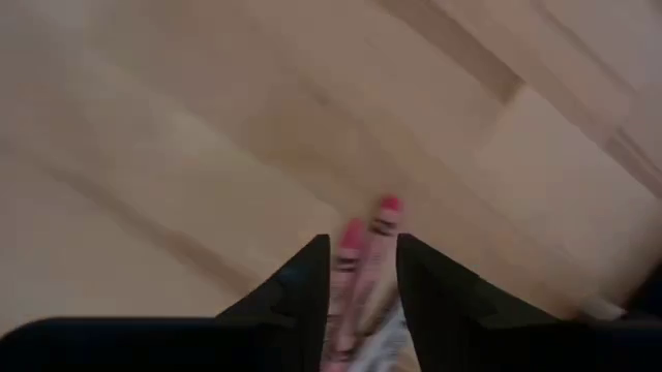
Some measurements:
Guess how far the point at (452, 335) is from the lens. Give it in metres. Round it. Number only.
0.07
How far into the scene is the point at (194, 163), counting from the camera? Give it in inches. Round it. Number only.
5
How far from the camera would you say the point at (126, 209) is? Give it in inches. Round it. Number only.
5
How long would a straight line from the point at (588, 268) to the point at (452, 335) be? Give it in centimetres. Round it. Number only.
13
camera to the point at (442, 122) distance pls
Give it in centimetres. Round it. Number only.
14
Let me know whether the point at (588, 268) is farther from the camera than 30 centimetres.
No.
